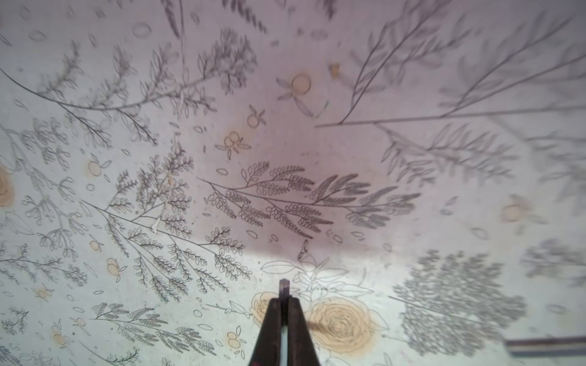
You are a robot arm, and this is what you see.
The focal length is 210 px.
the floral table at (x=412, y=95) / the silver hex key at (x=284, y=286) distance (cm): 11
farther item, the silver hex key at (x=284, y=286) vs the point at (x=188, y=55): silver hex key at (x=284, y=286)
the floral table at (x=412, y=95) range from camera (cm): 9
